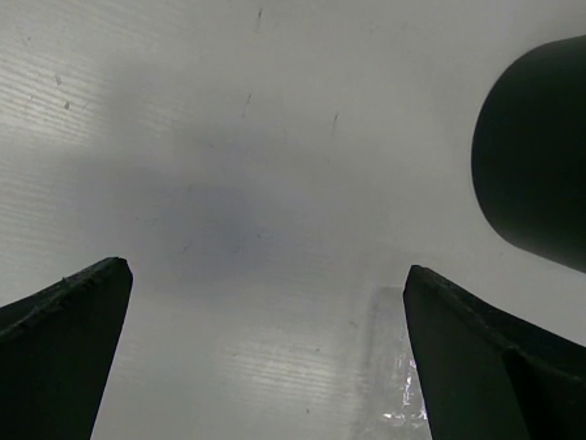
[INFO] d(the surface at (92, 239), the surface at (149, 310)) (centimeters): 6
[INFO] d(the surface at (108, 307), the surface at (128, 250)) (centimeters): 20
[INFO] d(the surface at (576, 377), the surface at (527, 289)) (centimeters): 42
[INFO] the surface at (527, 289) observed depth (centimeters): 45
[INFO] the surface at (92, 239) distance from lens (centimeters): 32
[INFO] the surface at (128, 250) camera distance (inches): 13
